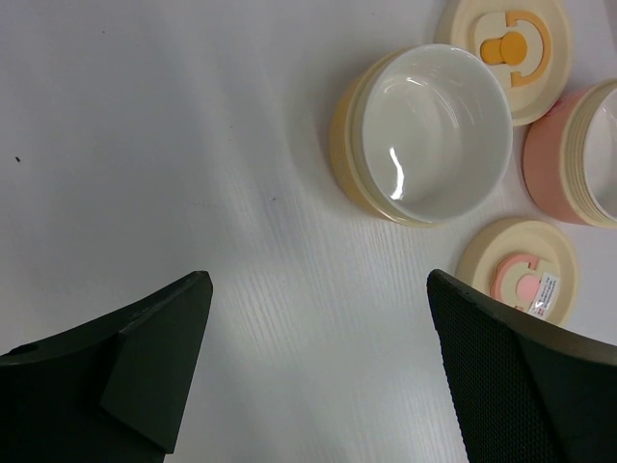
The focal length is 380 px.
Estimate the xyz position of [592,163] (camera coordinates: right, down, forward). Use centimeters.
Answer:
(24.6, -6.0, 32.8)

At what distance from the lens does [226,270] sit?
0.254m

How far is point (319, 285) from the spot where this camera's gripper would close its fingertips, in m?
0.128

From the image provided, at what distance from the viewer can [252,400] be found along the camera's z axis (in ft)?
0.885

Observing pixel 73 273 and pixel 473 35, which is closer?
pixel 73 273

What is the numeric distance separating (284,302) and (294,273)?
0.071ft

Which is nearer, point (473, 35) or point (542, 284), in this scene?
point (473, 35)

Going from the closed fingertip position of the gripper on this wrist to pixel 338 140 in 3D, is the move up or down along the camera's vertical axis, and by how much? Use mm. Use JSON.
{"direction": "up", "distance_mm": 77}

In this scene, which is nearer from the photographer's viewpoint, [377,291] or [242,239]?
[242,239]

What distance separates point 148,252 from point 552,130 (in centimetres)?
30.8

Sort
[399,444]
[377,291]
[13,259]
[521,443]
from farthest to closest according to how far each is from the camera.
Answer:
[399,444] → [377,291] → [13,259] → [521,443]

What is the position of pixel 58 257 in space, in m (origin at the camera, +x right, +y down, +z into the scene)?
(-0.153, 0.015, 0.224)

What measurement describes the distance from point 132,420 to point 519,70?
0.329m

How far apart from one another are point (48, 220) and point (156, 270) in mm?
67

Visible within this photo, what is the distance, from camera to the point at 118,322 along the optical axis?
0.305 feet

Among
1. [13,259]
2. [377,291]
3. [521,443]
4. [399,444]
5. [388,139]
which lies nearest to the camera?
[521,443]

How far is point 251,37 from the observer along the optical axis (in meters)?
0.242

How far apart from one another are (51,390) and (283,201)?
205mm

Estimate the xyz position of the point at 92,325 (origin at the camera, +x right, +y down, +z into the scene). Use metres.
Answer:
(-0.054, 0.023, 0.092)

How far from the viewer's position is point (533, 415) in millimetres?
76

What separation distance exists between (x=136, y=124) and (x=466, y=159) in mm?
222

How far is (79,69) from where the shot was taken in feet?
0.711

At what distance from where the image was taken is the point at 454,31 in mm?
269

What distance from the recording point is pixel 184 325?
122 mm

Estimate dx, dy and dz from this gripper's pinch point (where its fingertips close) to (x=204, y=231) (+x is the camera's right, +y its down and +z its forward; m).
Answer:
(-0.072, -0.019, 0.098)

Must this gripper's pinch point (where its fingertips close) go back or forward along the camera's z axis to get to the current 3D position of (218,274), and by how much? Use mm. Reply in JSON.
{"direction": "forward", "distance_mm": 104}

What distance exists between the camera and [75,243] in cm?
22.6
